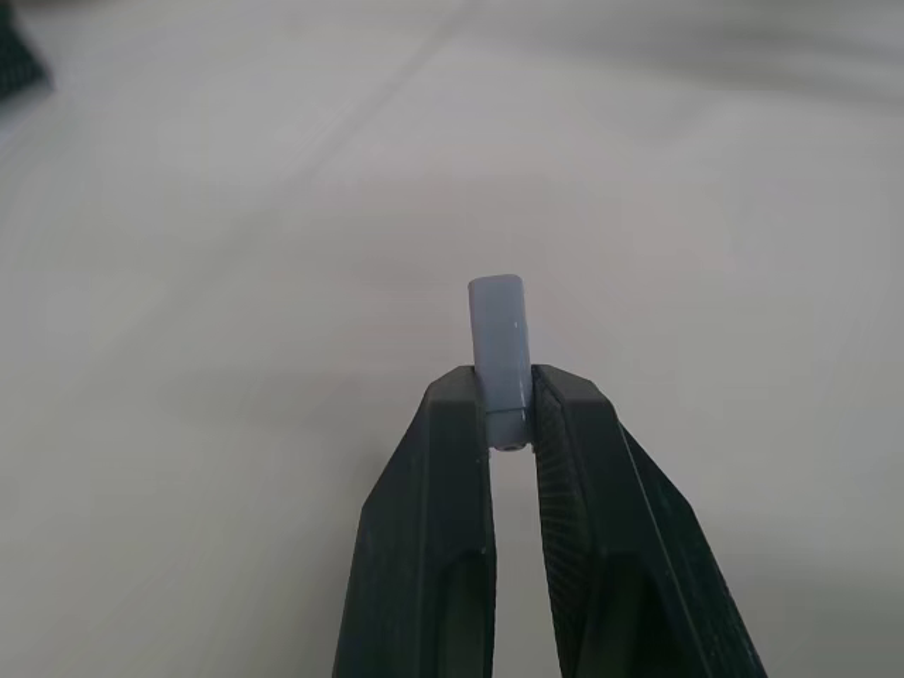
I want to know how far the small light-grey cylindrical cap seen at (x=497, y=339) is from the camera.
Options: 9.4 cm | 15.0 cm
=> 9.4 cm
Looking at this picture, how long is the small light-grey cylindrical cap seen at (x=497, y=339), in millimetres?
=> 30 mm
